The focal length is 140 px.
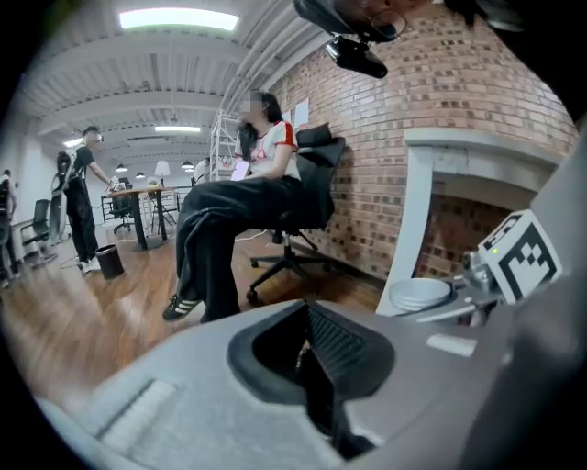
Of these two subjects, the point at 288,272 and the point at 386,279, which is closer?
the point at 386,279

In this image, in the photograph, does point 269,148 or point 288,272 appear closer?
point 269,148

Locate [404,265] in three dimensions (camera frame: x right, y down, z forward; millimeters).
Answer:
(230, 72, 248)

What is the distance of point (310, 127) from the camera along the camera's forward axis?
1078mm

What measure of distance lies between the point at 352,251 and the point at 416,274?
1.474 feet

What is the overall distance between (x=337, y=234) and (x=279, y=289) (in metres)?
0.591

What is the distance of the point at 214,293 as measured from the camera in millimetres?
425

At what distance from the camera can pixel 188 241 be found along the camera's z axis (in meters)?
0.378

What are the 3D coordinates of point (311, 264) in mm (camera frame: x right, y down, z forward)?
(118, 278, 1151)

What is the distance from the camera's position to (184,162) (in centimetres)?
361.7

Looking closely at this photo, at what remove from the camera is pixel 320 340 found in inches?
3.27

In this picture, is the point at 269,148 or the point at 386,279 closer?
the point at 269,148

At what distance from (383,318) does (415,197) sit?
0.261 metres

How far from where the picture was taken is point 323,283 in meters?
0.902

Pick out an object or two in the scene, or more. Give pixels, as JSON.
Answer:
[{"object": "cups", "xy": [421, 295]}]

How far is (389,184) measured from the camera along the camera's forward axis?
2.302ft

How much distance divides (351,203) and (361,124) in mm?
557

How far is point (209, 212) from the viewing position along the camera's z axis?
1.359 ft
